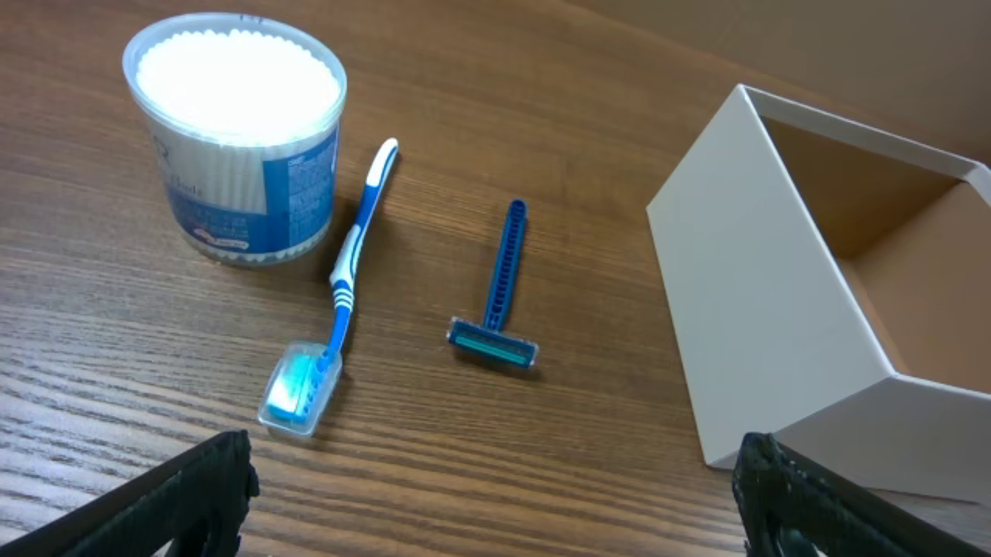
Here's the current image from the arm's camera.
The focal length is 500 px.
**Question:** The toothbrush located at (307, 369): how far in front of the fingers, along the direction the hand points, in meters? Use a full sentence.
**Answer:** For the fingertips to be even with the toothbrush located at (307, 369), the arm must advance 0.10 meters.

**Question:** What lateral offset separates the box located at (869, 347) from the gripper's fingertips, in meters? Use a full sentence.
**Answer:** Lining my fingers up with the box located at (869, 347) takes a sideways move of 0.13 meters to the right.

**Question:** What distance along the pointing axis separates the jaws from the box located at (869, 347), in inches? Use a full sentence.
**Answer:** The axial distance from the jaws to the box located at (869, 347) is 3 inches.

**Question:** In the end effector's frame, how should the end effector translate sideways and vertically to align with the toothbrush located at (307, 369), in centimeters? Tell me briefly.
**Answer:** Go 8 centimeters to the left and 5 centimeters down.

